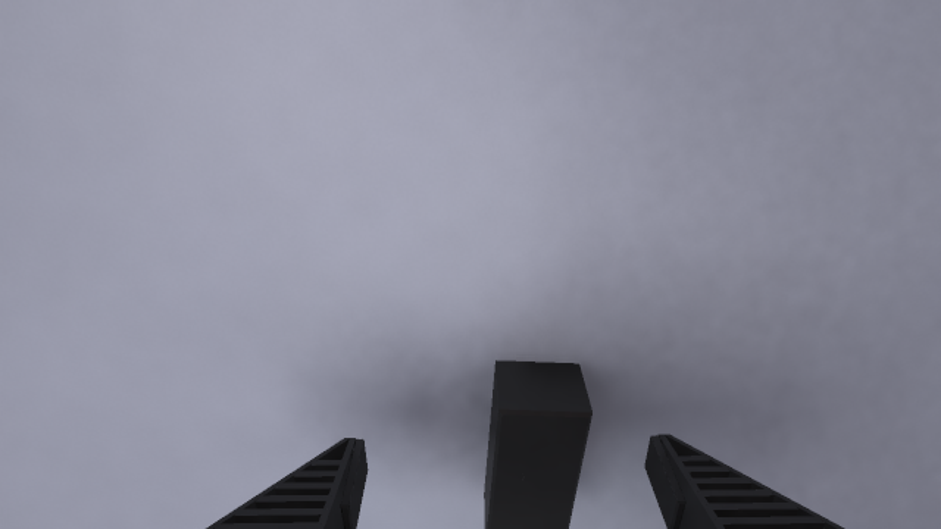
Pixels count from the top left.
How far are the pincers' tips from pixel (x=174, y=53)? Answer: Approximately 12.5 cm.
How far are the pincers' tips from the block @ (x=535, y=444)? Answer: Approximately 0.9 cm.
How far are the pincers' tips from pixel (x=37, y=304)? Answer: Approximately 13.4 cm.
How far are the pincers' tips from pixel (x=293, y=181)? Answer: Approximately 9.0 cm.
